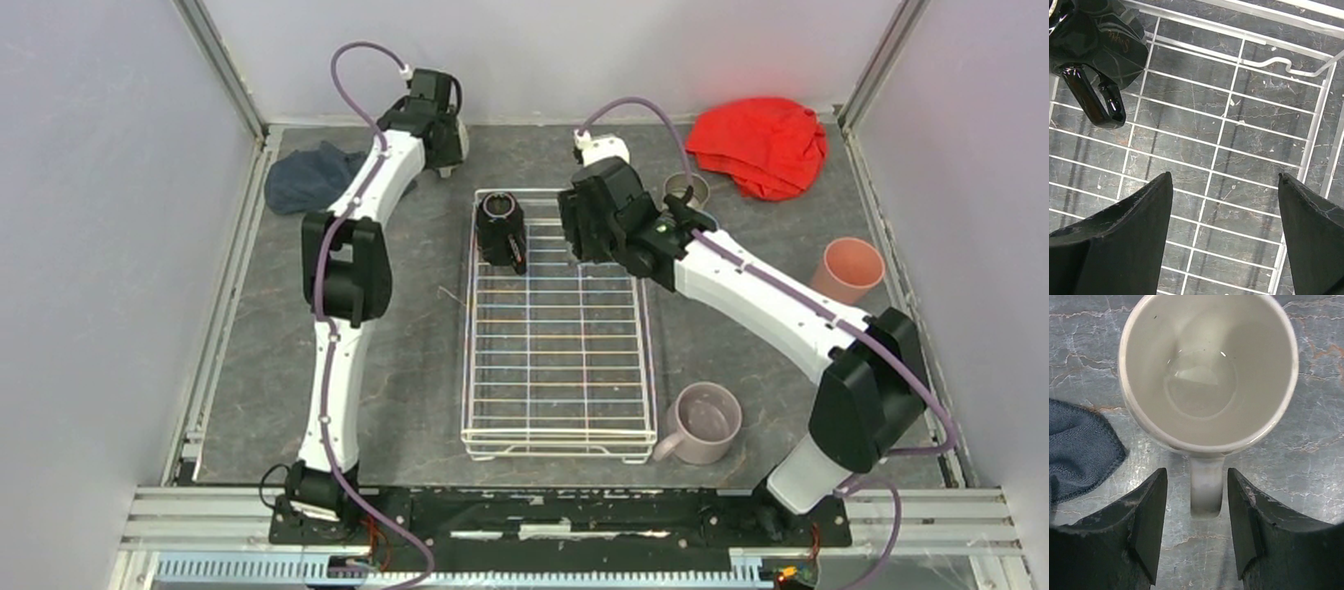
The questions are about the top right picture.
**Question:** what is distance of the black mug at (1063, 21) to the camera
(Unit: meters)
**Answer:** around 0.170 meters

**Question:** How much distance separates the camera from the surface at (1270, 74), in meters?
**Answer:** around 0.305 meters

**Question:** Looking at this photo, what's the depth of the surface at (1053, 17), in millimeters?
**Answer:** around 166 millimeters

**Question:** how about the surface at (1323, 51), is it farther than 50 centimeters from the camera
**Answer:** no

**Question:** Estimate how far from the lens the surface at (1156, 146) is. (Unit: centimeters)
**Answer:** around 32.4 centimeters

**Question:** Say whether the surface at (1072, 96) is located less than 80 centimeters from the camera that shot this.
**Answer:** yes

